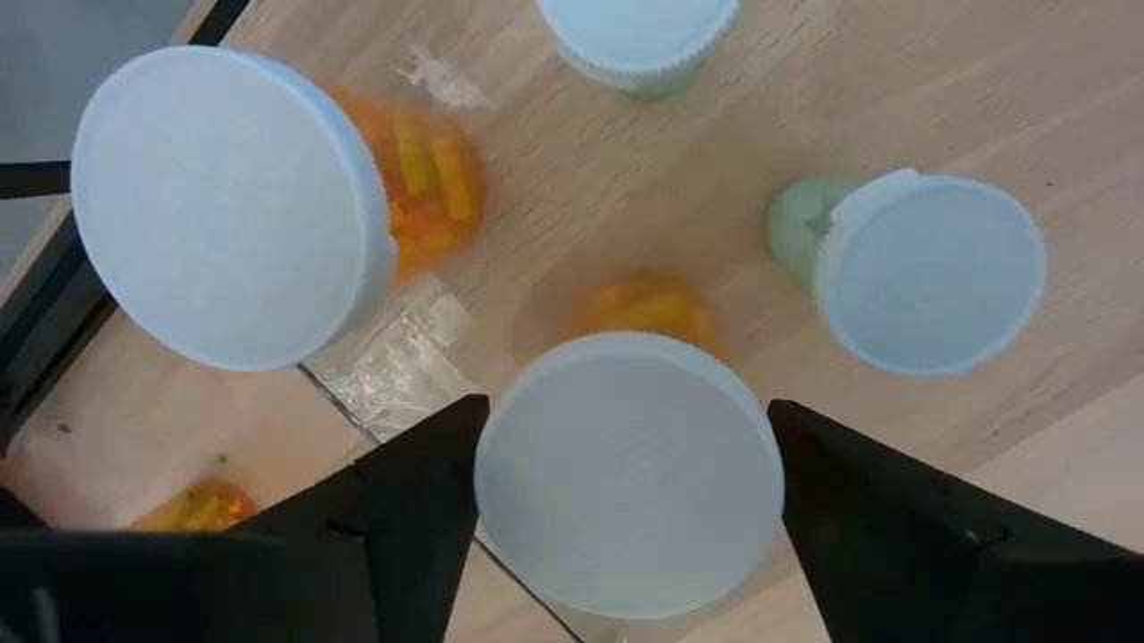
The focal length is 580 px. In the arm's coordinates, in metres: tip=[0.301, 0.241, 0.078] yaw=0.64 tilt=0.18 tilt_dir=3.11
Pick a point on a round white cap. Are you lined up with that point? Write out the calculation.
Round white cap: at (630, 474)
Spot straight below the gripper: (630, 427)
Error right in the image ≈ 0.001 m
Error up in the image ≈ 0.005 m (measured in the arm's xy plane; from this camera angle, the point appears below the landing spot)
Image right, in the arm's axes = (cos(yaw), sin(yaw)) = (cos(0.64), sin(0.64)) = (0.802, 0.597)
Image up, in the arm's axes = (-sin(yaw), cos(yaw)) = (-0.597, 0.802)
Move = error right × image right + error up × image up = 0.001 × (0.802, 0.597) + 0.005 × (-0.597, 0.802) = (-0.002, 0.005) m
Goal = tip + move = (0.301, 0.241) + (-0.002, 0.005) = (0.299, 0.246) m
Length of the move = √((-0.002)² + 0.005²) = 0.005 m
Lined up (within 0.02 m)? 0.005 < 0.02, so yes
